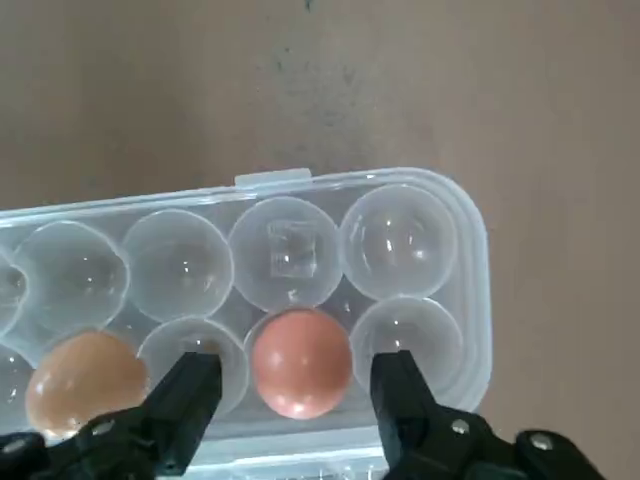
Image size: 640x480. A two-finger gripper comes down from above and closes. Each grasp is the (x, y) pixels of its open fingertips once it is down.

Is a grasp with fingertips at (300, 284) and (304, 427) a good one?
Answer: Yes

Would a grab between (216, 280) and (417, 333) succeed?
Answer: No

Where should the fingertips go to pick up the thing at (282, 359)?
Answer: [[231, 340], [376, 370]]

